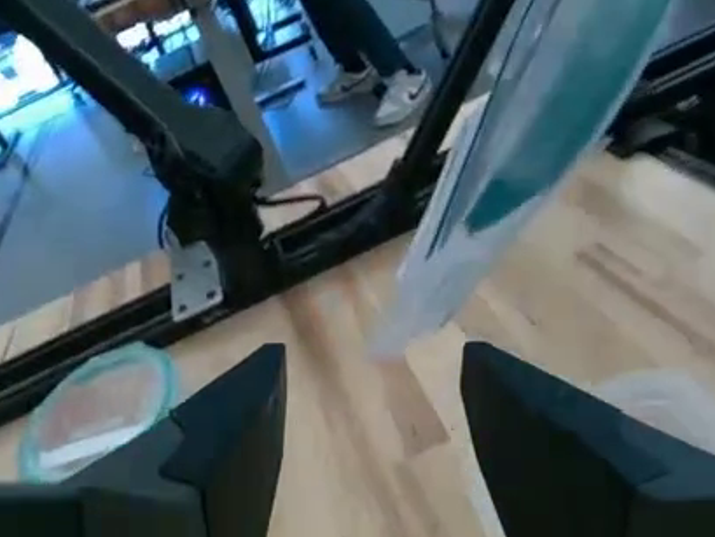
camera range to pixel (x=324, y=259): 0.540 metres
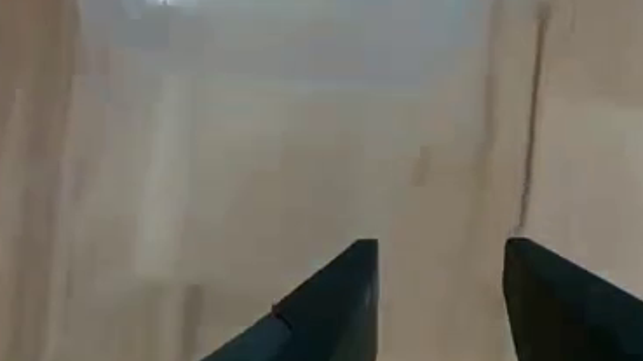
camera range to pixel (x=534, y=14): 0.137 metres
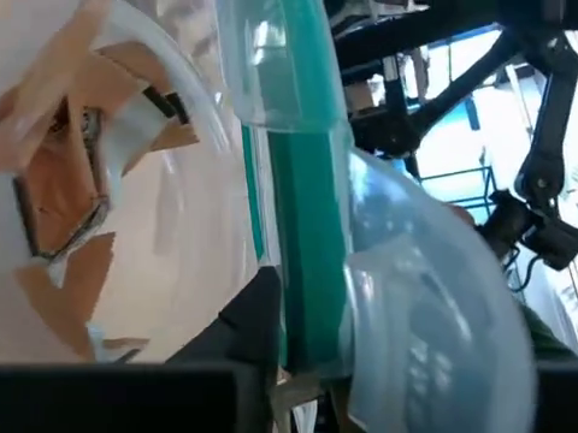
camera range to pixel (x=29, y=31): 0.165 metres
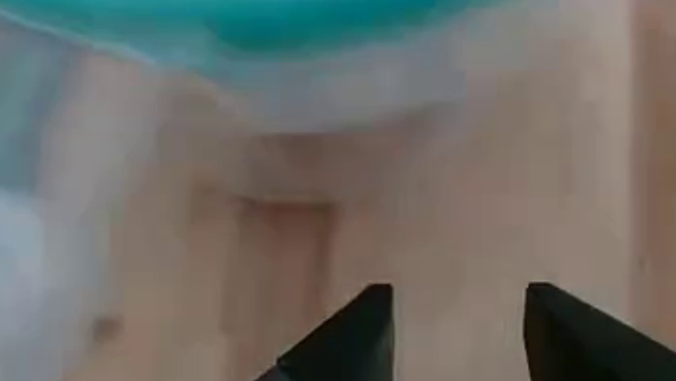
camera range to pixel (x=486, y=292): 0.145 metres
